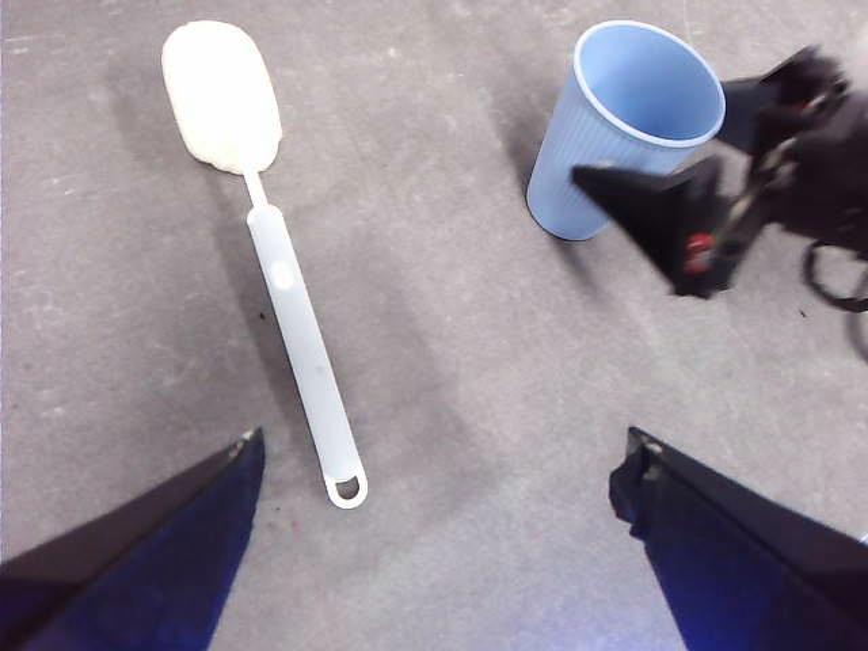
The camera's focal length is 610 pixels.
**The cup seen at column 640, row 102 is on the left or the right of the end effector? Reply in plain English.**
The cup seen at column 640, row 102 lies to the gripper's right.

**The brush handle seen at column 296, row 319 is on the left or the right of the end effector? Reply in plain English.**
The brush handle seen at column 296, row 319 lies to the gripper's left.

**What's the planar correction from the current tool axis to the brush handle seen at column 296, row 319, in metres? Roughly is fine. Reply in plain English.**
Aligning the claw with the brush handle seen at column 296, row 319 in the end effector's frame takes 0.08 metres to the left and 0.04 metres down.

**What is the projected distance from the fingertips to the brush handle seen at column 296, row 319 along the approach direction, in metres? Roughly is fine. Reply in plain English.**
Depth-wise, along the approach, the brush handle seen at column 296, row 319 lies in front of the fingers by 0.18 metres.

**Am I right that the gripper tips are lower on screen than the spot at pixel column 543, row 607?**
No.

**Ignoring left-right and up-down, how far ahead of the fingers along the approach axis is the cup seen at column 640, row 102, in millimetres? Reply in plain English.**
Projected onto the approach axis, the distance from the fingertips to the cup seen at column 640, row 102 comes to 265 millimetres.

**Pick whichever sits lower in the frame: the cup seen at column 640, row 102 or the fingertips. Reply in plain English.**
In the frame, the fingertips appear lower than the cup seen at column 640, row 102.

